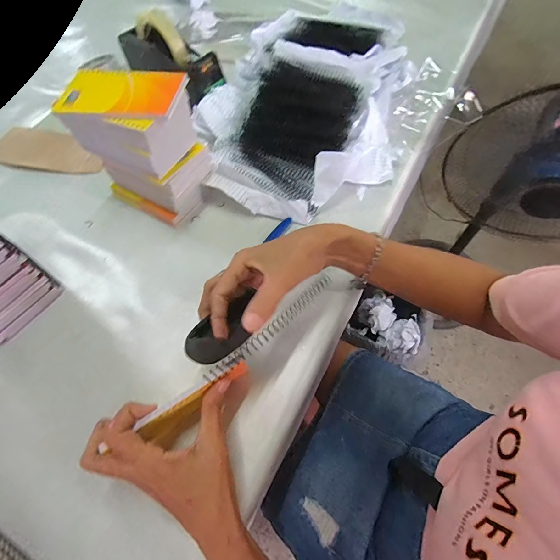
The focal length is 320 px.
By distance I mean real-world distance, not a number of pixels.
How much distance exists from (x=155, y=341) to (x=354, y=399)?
1.039ft

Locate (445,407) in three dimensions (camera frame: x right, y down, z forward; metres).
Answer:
(0.235, 0.182, 0.459)

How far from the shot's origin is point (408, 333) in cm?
82.5

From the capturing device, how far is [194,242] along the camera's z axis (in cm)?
44.3

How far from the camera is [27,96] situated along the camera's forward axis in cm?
96.9

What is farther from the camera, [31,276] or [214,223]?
[214,223]

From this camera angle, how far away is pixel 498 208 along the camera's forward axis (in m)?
0.794

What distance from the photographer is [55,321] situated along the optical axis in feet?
1.319

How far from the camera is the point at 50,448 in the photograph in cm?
31.9

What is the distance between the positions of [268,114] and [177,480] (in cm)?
50.4

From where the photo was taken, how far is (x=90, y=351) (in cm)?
38.3

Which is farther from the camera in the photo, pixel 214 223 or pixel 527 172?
pixel 527 172

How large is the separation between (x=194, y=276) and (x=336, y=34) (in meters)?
0.569

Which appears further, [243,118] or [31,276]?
[243,118]

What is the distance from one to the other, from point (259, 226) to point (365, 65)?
1.108 feet

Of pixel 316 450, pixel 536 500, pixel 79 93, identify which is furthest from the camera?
pixel 316 450

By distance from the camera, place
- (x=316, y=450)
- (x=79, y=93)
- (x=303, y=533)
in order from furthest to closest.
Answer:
(x=316, y=450) > (x=303, y=533) > (x=79, y=93)

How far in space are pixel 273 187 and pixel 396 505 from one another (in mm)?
429

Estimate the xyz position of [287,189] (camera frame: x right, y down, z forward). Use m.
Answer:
(0.010, -0.131, 0.468)

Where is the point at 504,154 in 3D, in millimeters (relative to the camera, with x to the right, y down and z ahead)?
(476, -266, 682)

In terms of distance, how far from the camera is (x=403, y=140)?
50.7cm

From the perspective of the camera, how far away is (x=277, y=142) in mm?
507

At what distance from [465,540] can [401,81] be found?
1.992 feet
